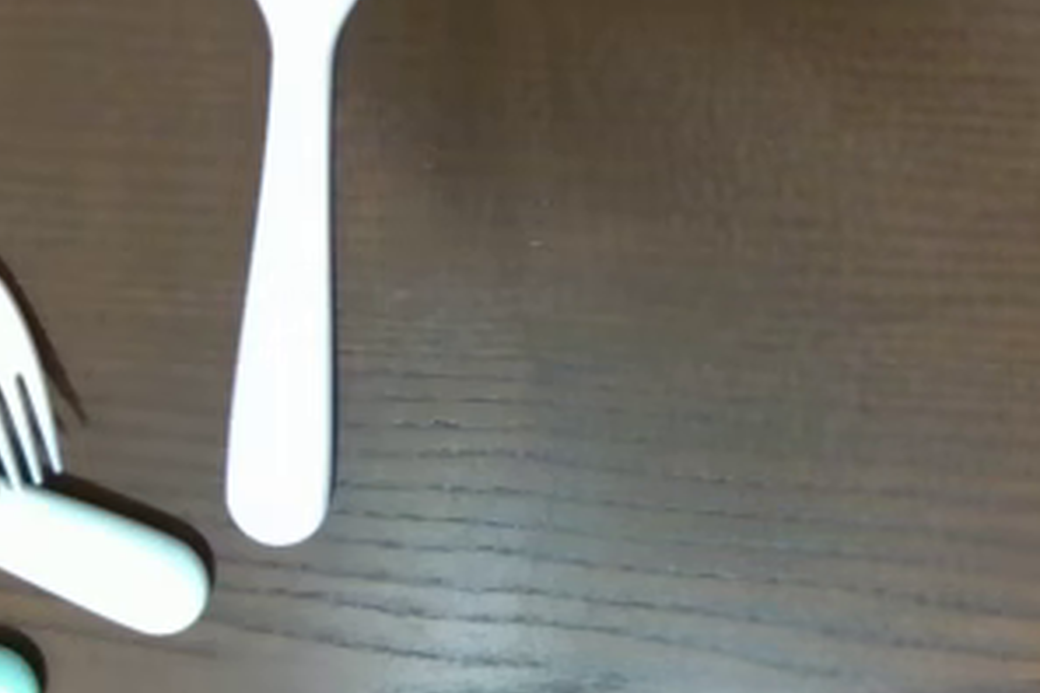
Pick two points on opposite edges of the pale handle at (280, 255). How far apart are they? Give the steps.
Physical size ≈ 10.3 cm
Edge pixels: (280, 47), (280, 544)
Size in pixels = 544 - 47 = 497 px
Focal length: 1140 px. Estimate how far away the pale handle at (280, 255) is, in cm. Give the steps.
Distance = focal length · physical size / size in pixels = 1140 · 10.3 / 497 = 23.6 cm
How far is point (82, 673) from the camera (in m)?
0.255
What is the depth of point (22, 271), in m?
0.238
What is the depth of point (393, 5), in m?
0.228
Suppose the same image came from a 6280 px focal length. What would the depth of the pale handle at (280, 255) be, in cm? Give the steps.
Distance = focal length · physical size / size in pixels = 6280 · 10.3 / 497 = 130.1 cm
